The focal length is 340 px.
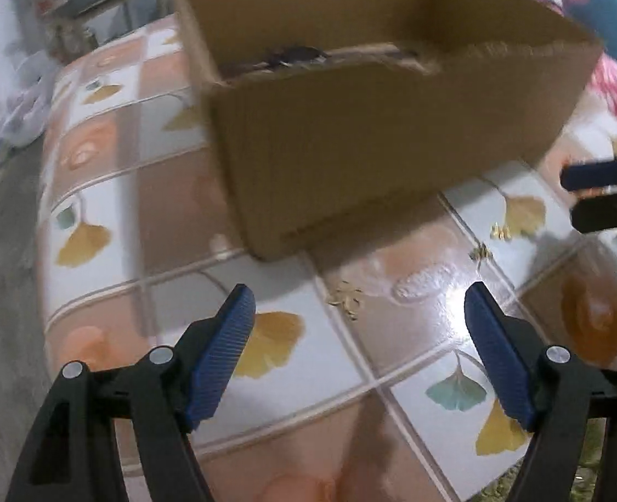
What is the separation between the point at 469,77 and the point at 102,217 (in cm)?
23.7

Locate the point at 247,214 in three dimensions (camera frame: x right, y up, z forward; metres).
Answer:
(-0.026, 0.015, 0.143)

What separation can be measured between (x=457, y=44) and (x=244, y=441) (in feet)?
1.349

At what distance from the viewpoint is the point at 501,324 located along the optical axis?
0.084 metres

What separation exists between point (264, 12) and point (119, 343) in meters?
0.283

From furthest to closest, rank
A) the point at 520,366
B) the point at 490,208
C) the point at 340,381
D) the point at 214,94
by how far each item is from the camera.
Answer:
the point at 490,208 → the point at 340,381 → the point at 214,94 → the point at 520,366

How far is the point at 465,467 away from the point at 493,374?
0.084m

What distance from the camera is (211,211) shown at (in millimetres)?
207

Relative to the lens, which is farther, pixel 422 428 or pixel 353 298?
pixel 353 298

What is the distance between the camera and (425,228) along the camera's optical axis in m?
0.198

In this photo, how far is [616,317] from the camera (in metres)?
0.153

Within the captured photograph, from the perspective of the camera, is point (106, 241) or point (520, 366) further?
point (106, 241)

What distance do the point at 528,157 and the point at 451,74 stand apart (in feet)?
0.557

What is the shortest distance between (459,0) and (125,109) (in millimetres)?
367

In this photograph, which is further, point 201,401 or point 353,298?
point 353,298

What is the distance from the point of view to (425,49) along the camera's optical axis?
1.052 ft

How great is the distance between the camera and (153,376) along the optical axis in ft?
0.241

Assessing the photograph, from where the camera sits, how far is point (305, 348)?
0.163m

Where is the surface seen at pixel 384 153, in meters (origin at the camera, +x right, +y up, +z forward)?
(0.034, 0.044, 0.145)

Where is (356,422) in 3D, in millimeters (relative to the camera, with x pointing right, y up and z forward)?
(19, -81, 142)

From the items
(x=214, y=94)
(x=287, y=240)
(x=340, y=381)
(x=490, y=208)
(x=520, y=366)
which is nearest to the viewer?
(x=520, y=366)

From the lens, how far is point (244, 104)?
96 mm

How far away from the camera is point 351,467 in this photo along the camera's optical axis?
0.131 metres
